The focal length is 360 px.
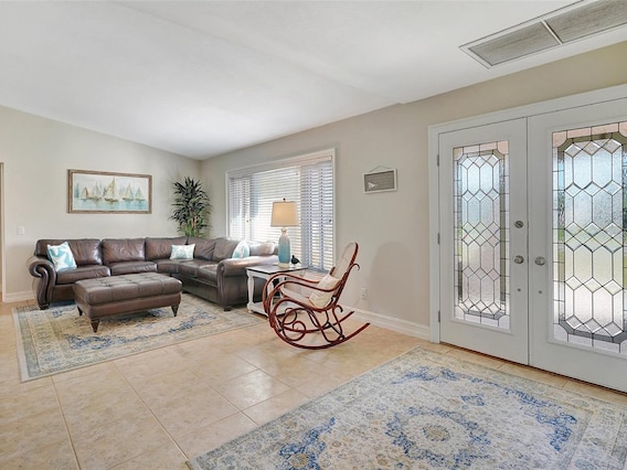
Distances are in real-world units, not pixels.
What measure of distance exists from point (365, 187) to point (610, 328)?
2.50 metres

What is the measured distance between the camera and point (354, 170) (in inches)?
169

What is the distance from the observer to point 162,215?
7.04 m

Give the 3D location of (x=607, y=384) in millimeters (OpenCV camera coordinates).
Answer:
(2077, 1057, 2560)

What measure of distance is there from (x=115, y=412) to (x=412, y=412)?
1.88m

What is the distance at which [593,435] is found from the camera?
6.69ft

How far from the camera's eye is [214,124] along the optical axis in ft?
16.7

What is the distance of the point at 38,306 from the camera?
4.91 m

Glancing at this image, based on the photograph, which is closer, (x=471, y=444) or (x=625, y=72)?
(x=471, y=444)

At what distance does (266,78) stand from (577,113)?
2659 mm

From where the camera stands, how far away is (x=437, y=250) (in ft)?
11.4

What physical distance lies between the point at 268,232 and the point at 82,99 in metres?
3.15

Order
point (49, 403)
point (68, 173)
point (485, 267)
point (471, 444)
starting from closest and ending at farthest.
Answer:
point (471, 444) < point (49, 403) < point (485, 267) < point (68, 173)

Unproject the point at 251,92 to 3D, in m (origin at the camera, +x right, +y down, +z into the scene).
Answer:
(-0.69, -1.57, 3.92)

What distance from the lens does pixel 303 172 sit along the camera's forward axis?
5.08 meters

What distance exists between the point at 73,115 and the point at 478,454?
6.42 metres

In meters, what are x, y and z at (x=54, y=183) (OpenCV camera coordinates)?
(-4.21, -0.83, 5.75)

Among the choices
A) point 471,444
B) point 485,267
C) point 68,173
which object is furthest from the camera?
point 68,173

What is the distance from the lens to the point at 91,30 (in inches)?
122

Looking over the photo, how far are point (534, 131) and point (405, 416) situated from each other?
235cm

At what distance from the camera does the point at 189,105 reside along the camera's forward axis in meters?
4.51

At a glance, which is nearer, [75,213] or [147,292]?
[147,292]

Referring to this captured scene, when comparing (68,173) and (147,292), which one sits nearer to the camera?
(147,292)
